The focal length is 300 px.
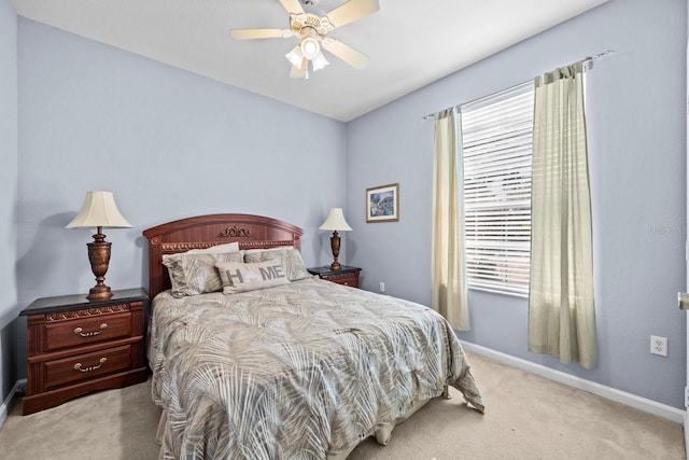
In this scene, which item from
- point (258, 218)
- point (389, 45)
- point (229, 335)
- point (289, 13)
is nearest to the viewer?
point (229, 335)

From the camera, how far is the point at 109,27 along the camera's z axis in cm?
238

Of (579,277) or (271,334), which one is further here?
(579,277)

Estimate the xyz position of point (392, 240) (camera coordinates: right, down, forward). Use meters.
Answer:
(0.59, 0.13, 3.72)

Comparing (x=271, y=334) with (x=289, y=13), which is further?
(x=289, y=13)

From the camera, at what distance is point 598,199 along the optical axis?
2146 mm

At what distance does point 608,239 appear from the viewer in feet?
6.91

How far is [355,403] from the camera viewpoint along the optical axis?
1.46 m

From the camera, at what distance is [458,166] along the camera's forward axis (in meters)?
2.95

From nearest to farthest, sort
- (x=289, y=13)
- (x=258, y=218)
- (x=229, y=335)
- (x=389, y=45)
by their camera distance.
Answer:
(x=229, y=335) < (x=289, y=13) < (x=389, y=45) < (x=258, y=218)

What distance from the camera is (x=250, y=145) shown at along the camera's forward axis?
3.46 metres

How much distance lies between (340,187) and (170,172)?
7.11 feet

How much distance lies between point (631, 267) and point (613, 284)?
158 millimetres

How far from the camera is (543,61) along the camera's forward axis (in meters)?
2.42

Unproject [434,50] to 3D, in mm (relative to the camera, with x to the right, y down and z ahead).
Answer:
(791, -1583, 2656)

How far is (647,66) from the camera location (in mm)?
1951

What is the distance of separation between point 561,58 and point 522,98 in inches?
13.8

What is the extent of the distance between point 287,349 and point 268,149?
278 centimetres

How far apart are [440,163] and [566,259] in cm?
139

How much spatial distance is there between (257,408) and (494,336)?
237cm

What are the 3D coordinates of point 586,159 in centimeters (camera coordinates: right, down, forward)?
(172, -50, 215)

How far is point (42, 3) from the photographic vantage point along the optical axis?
2139 millimetres

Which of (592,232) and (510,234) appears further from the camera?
(510,234)
